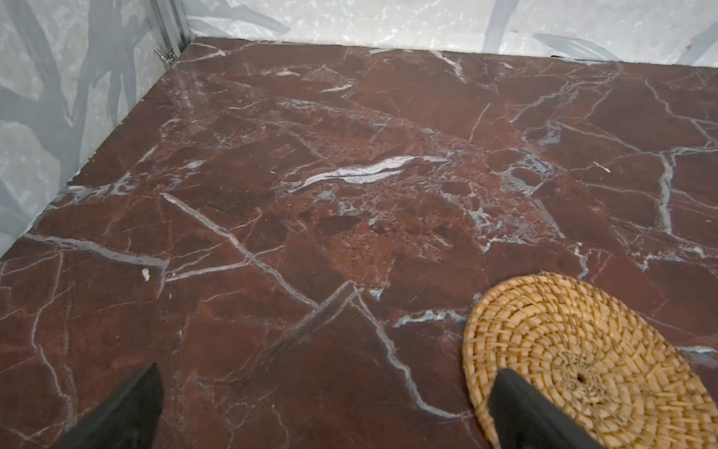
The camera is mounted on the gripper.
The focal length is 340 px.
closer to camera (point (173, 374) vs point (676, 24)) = Point (173, 374).
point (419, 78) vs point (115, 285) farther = Point (419, 78).
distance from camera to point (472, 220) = 9.3 inches.
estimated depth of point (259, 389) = 6.6 inches.
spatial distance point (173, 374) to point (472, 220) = 7.7 inches.
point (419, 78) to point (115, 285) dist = 11.9 inches.
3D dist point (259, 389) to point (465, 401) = 3.8 inches.
